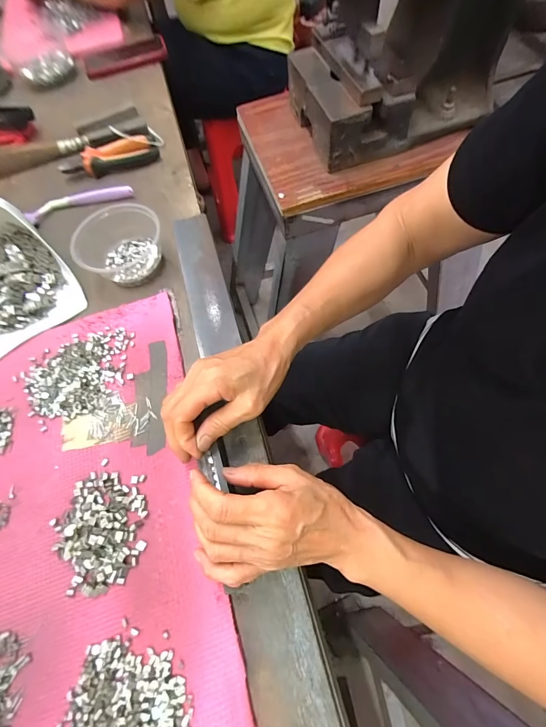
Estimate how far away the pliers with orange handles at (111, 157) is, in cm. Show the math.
Opposite edges: (60, 169), (162, 144)
Real size: about 16.8 cm
Apparent size = sqrt((162 - 60)^2 + (169 - 144)^2) = 105 px
Focal length: about 330 px
Distance = focal length * real size / apparent size = 330 * 16.8 / 105 = 52.8 cm
